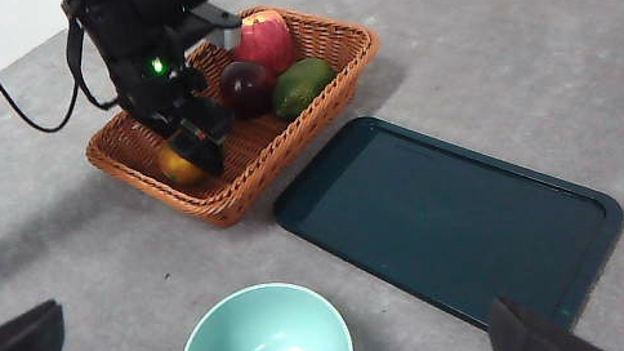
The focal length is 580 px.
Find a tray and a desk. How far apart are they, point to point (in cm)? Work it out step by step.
Tray: at (446, 218), depth ≈ 50.7 cm
Desk: at (472, 25), depth ≈ 69.7 cm
Difference in the image plane ≈ 23.4 cm
Depth difference = 69.7 - 50.7 = 19.0 cm
Straight-line distance = sqrt(difference in the image plane^2 + depth difference^2) = sqrt(23.4^2 + 19.0^2) = 30.1 cm
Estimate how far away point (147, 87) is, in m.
0.474
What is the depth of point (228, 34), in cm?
47.4
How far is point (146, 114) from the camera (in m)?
0.496
